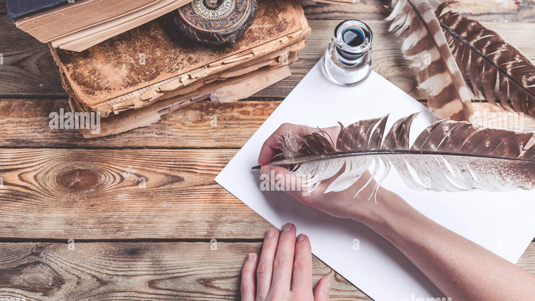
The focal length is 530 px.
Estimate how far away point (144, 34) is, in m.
0.522
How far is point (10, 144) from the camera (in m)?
0.558
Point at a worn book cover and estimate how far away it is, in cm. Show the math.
Location: (172, 56)
Opposite edges: (65, 85), (306, 19)
Apparent size = √((306 - 65)² + (85 - 19)²) = 250 px
True size ≈ 24.6 cm
Depth = focal length × true size / apparent size = 530 × 24.6 / 250 = 52.2 cm
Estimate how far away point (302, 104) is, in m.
0.574
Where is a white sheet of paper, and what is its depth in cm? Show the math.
Location: (376, 253)
Opposite edges: (262, 127), (516, 260)
Apparent size = √((516 - 262)² + (260 - 127)²) = 287 px
True size ≈ 30.8 cm
Depth = focal length × true size / apparent size = 530 × 30.8 / 287 = 56.9 cm
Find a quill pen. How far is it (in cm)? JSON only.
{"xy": [424, 156], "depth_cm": 48.5}
